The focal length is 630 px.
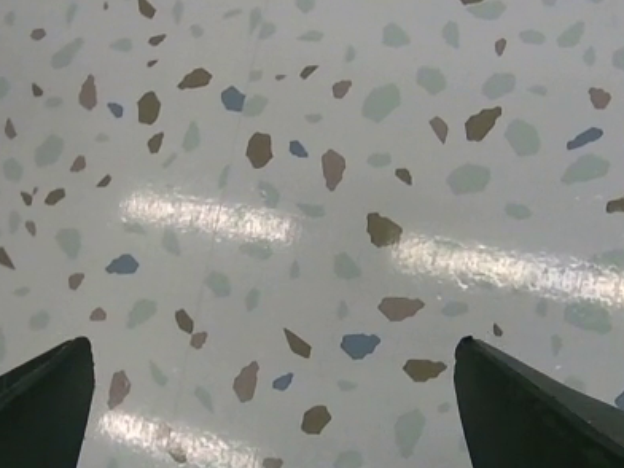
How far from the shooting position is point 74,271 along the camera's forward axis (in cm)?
34.0

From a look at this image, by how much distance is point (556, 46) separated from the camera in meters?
0.304

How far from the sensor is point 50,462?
116 mm

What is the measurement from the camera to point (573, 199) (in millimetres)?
291

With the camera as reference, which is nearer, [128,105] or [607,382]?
[607,382]

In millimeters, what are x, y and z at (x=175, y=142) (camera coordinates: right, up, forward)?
(-74, 49, 340)

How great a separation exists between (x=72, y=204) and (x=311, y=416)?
0.582 ft

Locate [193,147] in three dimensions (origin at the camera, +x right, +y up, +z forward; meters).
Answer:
(-0.064, 0.046, 0.337)

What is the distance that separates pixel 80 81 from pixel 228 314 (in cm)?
16.3

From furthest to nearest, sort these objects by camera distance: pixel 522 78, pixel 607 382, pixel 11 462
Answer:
pixel 522 78, pixel 607 382, pixel 11 462

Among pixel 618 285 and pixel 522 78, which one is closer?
pixel 618 285

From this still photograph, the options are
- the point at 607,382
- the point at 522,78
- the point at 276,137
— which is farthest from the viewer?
the point at 276,137

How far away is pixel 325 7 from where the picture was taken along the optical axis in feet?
1.097

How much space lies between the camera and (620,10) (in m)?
0.301

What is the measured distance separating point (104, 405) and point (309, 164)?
16.6cm

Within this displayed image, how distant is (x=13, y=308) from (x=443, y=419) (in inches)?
9.51

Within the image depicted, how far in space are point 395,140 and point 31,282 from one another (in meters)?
0.215

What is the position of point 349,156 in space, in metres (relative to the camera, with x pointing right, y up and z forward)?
(0.018, 0.038, 0.317)

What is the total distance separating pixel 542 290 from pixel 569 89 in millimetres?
94

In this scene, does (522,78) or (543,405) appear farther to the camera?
(522,78)

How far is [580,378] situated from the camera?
0.276 meters

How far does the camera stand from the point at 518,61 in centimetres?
30.7

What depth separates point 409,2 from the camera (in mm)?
325
